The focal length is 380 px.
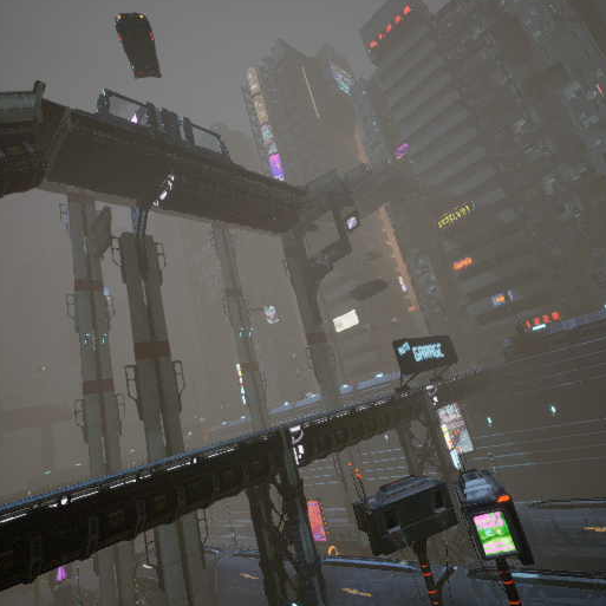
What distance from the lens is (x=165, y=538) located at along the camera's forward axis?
21.6 meters

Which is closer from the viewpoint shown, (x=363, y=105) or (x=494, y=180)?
(x=494, y=180)

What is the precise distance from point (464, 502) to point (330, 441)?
9.58m

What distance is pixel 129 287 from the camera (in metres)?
25.6

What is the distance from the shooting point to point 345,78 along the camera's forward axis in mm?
76354

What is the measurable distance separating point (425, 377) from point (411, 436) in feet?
45.8

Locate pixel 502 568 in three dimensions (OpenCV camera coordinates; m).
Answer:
(5.24, 6.93, 9.86)

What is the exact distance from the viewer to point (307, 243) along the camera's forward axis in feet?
192

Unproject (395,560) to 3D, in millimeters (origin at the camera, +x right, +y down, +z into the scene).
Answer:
(4229, 11675, 17313)

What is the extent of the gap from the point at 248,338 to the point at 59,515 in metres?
33.5

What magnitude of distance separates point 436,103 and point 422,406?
43937 millimetres

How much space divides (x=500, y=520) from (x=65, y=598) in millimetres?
47639

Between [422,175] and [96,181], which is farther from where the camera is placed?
[422,175]

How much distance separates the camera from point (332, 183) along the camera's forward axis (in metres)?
37.5

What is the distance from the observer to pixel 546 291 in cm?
4133

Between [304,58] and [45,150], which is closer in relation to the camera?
[45,150]

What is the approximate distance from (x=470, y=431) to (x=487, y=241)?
22.8 metres

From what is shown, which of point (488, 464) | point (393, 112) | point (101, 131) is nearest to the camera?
point (101, 131)

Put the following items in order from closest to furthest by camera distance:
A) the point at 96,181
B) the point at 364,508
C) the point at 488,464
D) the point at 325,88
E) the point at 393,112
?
1. the point at 364,508
2. the point at 96,181
3. the point at 488,464
4. the point at 393,112
5. the point at 325,88

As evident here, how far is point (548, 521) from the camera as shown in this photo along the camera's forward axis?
2858cm

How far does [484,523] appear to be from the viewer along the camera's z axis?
30.2 feet

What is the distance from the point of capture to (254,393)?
4181cm

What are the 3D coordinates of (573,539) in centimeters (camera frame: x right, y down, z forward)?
(1334, 1159, 1840)
